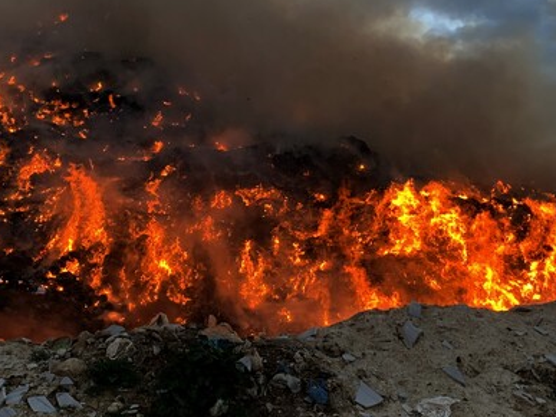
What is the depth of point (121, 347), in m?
7.203
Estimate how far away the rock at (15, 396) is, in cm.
627.7
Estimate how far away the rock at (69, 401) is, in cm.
624.2
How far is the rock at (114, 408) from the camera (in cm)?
616.0
